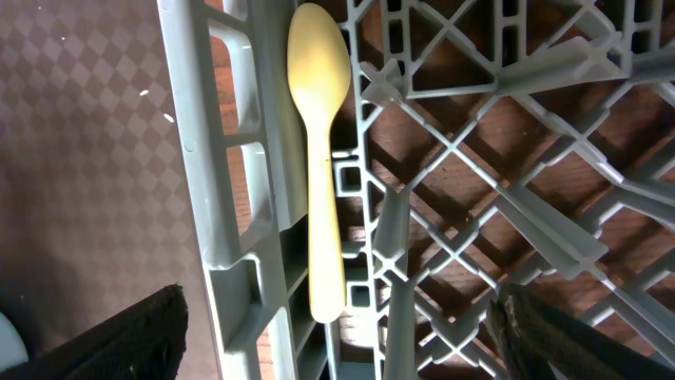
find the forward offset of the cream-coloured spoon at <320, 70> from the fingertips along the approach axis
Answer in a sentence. The gripper's remaining advance to be level with the cream-coloured spoon at <320, 70> is 8.6 cm.
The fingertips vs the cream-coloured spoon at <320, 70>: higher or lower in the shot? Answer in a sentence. In the shot, the fingertips appear lower than the cream-coloured spoon at <320, 70>.
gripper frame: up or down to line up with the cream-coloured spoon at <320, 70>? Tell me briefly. Go up.
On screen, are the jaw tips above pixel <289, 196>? No.
